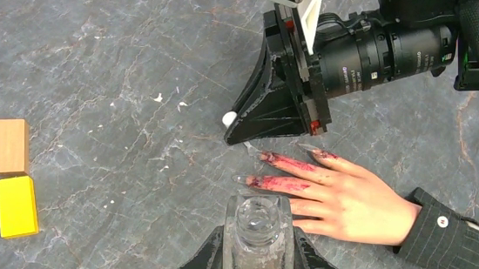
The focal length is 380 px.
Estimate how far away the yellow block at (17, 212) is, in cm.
32.8
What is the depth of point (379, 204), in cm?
38.1
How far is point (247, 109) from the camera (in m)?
0.34
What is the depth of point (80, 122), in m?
0.36
